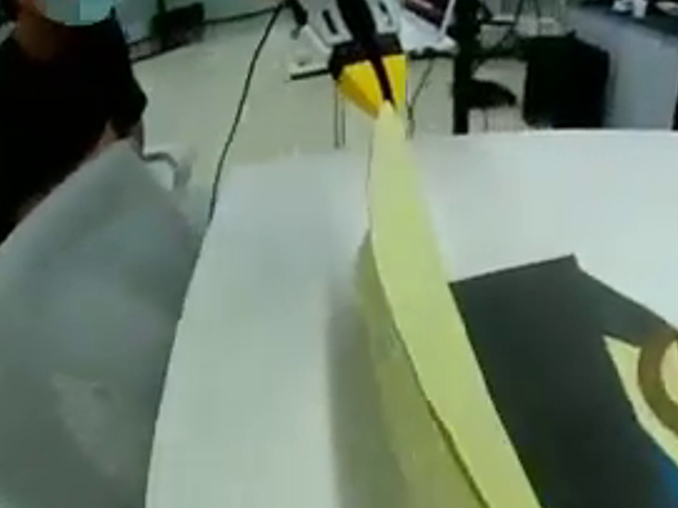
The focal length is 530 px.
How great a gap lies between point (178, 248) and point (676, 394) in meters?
0.525

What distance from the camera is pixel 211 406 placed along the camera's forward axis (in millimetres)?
407

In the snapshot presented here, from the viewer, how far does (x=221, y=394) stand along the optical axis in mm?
415

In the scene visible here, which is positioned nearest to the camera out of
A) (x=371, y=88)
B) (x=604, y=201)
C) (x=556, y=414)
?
(x=556, y=414)

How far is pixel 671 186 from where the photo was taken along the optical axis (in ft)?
1.973

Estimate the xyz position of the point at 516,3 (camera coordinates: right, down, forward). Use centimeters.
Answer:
(162.6, -272.1, 499.4)

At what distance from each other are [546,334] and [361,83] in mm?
245

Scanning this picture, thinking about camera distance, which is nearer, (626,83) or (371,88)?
(371,88)

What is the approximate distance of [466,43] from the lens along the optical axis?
968 millimetres

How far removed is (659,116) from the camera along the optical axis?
2.028 m

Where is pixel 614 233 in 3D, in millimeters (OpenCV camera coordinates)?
(292, -28, 517)

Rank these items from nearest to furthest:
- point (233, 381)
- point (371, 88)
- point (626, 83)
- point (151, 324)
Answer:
point (371, 88) → point (233, 381) → point (151, 324) → point (626, 83)

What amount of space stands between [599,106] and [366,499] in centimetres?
272.9

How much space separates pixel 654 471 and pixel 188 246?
534 mm

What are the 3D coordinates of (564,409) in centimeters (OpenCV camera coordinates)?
(15.4, 10.8, 33.2)

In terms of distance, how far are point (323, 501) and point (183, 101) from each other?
15.406 ft

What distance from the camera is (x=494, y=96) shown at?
333.4cm

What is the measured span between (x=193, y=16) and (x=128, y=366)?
7.178 m

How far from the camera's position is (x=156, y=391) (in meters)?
0.445

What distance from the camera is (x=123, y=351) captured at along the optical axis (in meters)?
0.435

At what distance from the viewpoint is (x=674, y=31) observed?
75.89 inches

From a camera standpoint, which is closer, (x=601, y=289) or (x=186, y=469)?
(x=186, y=469)

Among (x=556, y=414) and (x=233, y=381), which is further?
(x=233, y=381)
